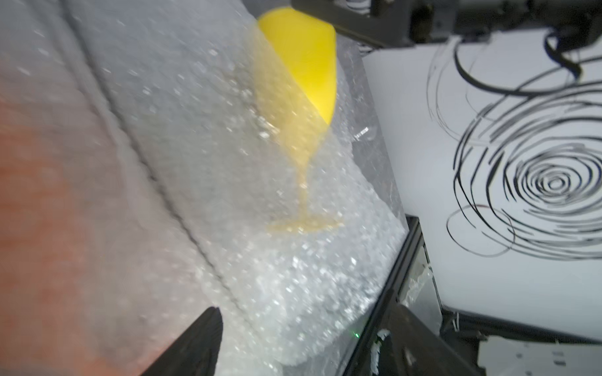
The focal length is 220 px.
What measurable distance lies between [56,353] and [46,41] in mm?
158

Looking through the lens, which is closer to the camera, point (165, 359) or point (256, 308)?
point (165, 359)

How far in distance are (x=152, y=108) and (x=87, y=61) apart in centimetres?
3.8

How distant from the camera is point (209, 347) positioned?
0.083m

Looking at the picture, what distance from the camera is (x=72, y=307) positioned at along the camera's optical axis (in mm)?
123

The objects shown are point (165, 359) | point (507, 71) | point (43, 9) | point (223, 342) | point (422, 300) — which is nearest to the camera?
point (165, 359)

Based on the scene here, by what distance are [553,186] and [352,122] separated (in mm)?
359

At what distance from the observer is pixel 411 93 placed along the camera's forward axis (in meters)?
0.428

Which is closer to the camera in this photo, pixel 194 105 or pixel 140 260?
pixel 140 260

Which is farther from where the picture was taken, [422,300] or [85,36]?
[422,300]

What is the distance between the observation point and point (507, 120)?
1.201 ft

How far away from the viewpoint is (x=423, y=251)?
542 millimetres

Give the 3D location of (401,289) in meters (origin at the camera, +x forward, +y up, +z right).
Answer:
(0.430, -0.185, 0.195)

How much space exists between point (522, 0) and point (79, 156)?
0.951ft

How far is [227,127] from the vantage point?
19.5 centimetres

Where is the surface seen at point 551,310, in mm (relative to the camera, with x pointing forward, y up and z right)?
(458, -241, 530)

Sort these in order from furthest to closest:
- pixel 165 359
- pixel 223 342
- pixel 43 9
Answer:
pixel 223 342
pixel 43 9
pixel 165 359

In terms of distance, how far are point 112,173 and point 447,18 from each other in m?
0.222

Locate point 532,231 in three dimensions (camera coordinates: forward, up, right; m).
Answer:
(0.414, -0.078, 0.441)

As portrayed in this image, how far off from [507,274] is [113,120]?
27.39 inches

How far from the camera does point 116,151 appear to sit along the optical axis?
14.1cm

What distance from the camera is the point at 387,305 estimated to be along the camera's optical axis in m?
0.377

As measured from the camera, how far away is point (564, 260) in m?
0.406
